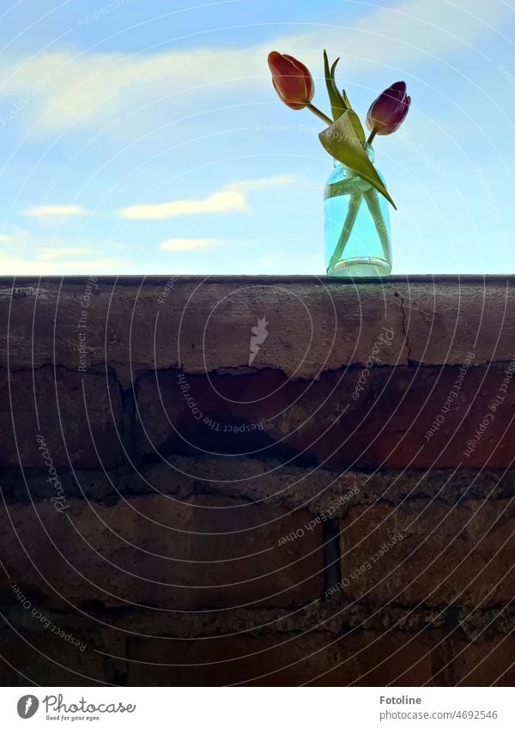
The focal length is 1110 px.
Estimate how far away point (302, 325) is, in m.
0.787
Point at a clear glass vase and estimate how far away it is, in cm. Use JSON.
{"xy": [356, 226], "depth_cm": 91.1}
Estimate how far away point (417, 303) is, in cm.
79.5
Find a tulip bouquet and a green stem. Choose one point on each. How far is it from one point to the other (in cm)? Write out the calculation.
Tulip bouquet: pixel (347, 145), depth ≈ 89.5 cm
Green stem: pixel (347, 227), depth ≈ 91.0 cm
Offset in the image plane ≈ 6.4 cm
Depth offset = 91.0 − 89.5 = 1.5 cm
Straight-line distance = √(offset in the image plane² + depth offset²) = √(6.4² + 1.5²) = 6.6 cm
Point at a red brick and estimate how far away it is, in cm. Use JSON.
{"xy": [287, 661], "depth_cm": 77.1}
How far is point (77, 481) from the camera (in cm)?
78.4
